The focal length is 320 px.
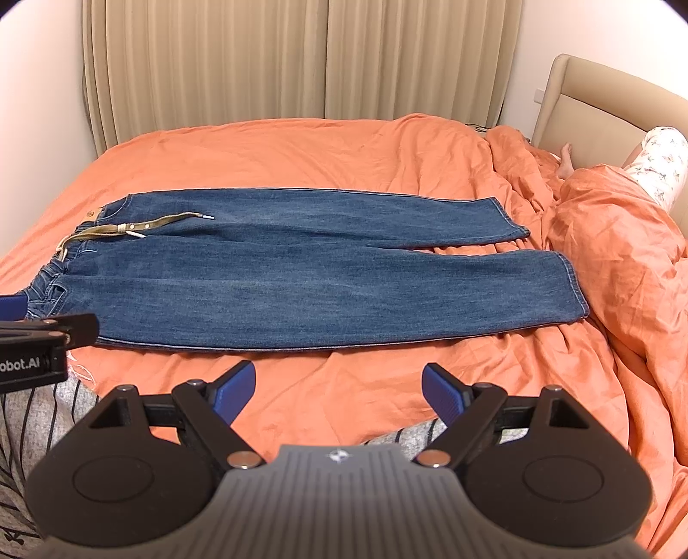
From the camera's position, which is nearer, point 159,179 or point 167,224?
point 167,224

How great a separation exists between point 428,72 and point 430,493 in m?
2.01

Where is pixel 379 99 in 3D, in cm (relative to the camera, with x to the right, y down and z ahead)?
(16.8, -108.2, 158.0)

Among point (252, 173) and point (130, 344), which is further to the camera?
point (252, 173)

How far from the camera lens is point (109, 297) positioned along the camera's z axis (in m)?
0.40

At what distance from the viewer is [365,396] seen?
1.110 ft

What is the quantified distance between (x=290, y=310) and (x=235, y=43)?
1.55 meters

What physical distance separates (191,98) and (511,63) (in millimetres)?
1867

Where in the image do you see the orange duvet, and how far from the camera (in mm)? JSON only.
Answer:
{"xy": [618, 240], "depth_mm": 412}

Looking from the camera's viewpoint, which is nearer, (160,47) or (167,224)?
(167,224)

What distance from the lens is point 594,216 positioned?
467 mm

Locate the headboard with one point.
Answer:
(602, 107)

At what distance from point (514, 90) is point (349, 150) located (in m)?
1.43

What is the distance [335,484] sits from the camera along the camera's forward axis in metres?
0.05

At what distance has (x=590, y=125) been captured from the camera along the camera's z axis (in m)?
1.04

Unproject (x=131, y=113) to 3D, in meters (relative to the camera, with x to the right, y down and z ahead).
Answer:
(-1.169, -0.958, 1.234)

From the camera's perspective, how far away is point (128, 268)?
17.45 inches

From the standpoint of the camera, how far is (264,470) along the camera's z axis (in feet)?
0.17

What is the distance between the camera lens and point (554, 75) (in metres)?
1.14
